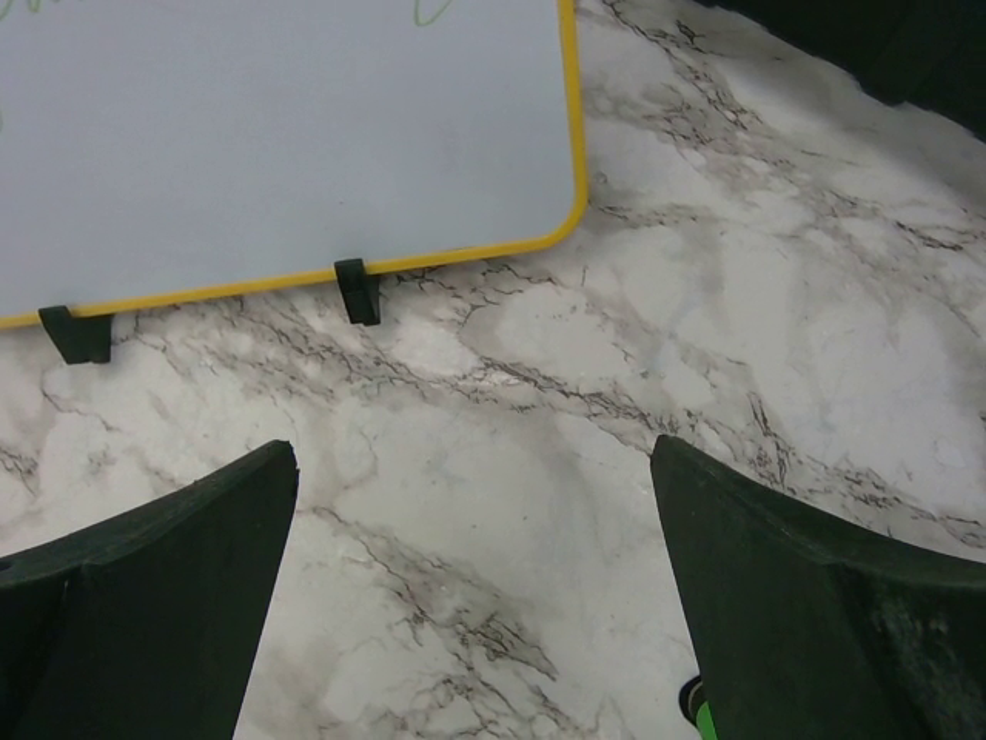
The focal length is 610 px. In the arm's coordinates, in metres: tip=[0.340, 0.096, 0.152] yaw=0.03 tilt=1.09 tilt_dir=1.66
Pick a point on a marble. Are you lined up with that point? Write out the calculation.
Marble: pixel (764, 292)
Where the gripper would land if lowered vertically: (519, 478)
Gap right in the image ≈ 0.118 m
Gap up in the image ≈ 0.084 m
Image right, in the arm's axes = (cos(yaw), sin(yaw)) = (cos(0.03), sin(0.03)) = (1.000, 0.030)
Image up, in the arm's axes = (-sin(yaw), cos(yaw)) = (-0.030, 1.000)
Move = gap right × image right + gap up × image up = 0.118 × (1.000, 0.030) + 0.084 × (-0.030, 1.000) = (0.115, 0.088) m
New position = tip + move = (0.340, 0.096) + (0.115, 0.088) = (0.455, 0.184) m
Length of the move = √(0.115² + 0.088²) = 0.145 m
Lined up (within 0.02 m)? 0.145 ≥ 0.02, so no
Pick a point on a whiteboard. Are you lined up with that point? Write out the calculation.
Whiteboard: pixel (213, 147)
Where the gripper would land if lowered vertically: (519, 478)
Gap right in the image ≈ -0.121 m
Gap up in the image ≈ 0.136 m
Image right, in the arm's axes = (cos(yaw), sin(yaw)) = (cos(0.03), sin(0.03)) = (1.000, 0.030)
Image up, in the arm's axes = (-sin(yaw), cos(yaw)) = (-0.030, 1.000)
Move = gap right × image right + gap up × image up = -0.121 × (1.000, 0.030) + 0.136 × (-0.030, 1.000) = (-0.125, 0.132) m
New position = tip + move = (0.340, 0.096) + (-0.125, 0.132) = (0.215, 0.228) m
Length of the move = √((-0.125)² + 0.132²) = 0.182 m
Lined up (within 0.02 m)? 0.182 ≥ 0.02, so no
